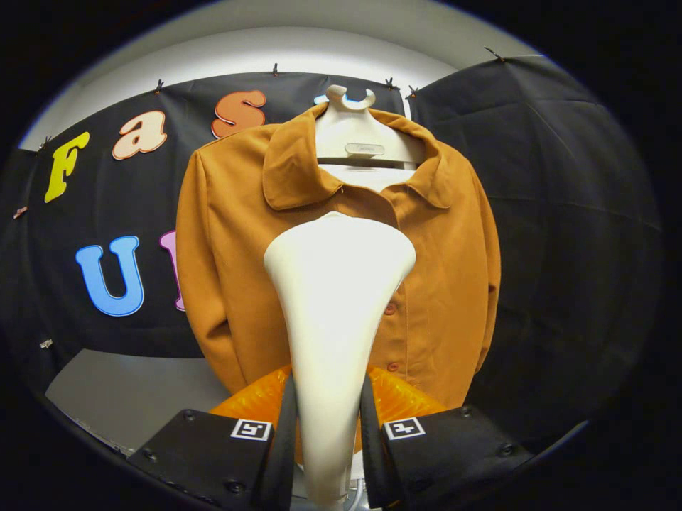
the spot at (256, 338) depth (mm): 217
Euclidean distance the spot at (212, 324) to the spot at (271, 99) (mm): 937
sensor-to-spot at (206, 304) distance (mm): 205
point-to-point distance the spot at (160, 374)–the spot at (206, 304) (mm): 271
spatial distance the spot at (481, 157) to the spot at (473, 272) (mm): 697
